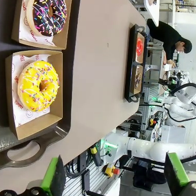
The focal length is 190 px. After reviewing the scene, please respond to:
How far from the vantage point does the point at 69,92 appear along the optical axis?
44.4 cm

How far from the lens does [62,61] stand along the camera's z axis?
0.393 meters

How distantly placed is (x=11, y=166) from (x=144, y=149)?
897 mm

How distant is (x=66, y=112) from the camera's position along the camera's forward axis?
45.2 centimetres

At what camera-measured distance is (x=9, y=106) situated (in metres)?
0.301

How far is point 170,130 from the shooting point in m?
2.586

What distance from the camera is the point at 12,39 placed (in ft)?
0.934

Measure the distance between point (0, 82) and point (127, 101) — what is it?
0.738 meters

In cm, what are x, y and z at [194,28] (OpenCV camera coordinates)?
(238.5, -176.8, 403.4)

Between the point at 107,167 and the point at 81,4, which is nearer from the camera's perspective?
the point at 81,4

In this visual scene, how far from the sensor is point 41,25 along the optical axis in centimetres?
30.3

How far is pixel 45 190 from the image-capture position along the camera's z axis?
9.2 centimetres

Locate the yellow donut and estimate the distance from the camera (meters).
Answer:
(39, 85), 0.326 meters

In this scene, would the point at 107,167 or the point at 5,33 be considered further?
the point at 107,167

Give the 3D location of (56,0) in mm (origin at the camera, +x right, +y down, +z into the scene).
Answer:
(-80, -180, 312)

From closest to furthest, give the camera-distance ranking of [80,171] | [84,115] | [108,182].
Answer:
[84,115], [80,171], [108,182]

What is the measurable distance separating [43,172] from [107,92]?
39.5 cm

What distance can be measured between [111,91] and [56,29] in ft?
1.474
